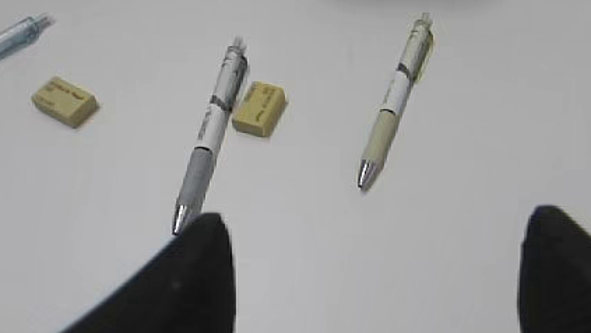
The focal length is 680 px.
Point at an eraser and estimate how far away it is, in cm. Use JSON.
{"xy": [59, 98], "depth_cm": 41.7}
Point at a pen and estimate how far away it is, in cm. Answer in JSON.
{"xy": [419, 42], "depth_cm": 44.8}
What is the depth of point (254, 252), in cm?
36.7
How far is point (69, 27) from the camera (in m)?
0.468
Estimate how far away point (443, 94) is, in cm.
43.3
